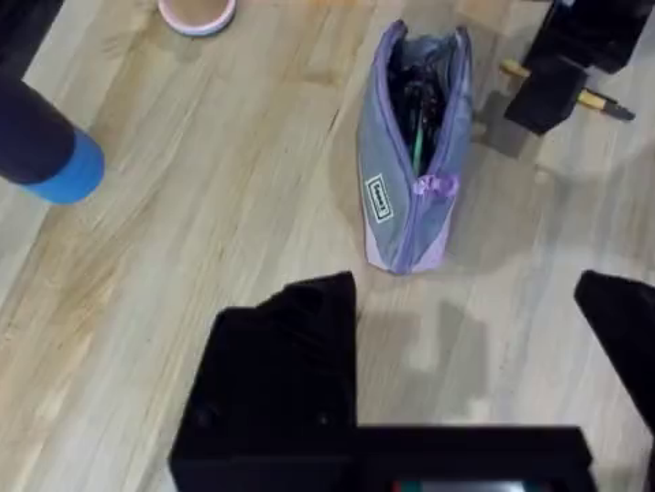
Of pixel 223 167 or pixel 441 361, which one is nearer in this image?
pixel 441 361

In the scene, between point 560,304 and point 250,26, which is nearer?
point 560,304

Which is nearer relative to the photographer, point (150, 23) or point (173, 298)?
point (173, 298)

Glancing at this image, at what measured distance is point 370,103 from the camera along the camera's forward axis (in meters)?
0.43

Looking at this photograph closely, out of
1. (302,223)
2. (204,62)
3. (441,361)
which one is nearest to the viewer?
(441,361)

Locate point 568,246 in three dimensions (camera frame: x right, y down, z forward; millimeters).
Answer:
(238, 1, 478)

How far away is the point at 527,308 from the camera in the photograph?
46.6cm

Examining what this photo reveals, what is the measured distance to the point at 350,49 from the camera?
0.53 meters

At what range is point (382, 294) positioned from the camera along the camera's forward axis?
0.47 metres

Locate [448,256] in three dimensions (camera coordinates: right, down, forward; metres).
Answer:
(0.118, 0.010, 0.479)

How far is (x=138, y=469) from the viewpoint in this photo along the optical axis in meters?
0.45

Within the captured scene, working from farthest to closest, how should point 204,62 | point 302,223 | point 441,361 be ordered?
1. point 204,62
2. point 302,223
3. point 441,361

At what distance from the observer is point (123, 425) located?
17.88 inches

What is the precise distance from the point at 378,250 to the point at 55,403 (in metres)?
0.32

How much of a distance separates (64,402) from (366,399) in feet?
0.89

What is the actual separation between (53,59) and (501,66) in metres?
0.47

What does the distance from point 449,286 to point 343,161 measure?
16.3cm

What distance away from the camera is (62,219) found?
49.8 cm

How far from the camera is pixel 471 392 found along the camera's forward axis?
0.45 meters

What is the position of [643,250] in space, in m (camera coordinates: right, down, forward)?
(0.312, 0.005, 0.475)

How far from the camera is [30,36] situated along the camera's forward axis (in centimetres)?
137.7

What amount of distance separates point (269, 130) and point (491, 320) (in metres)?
0.29

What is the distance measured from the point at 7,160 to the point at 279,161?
0.743ft
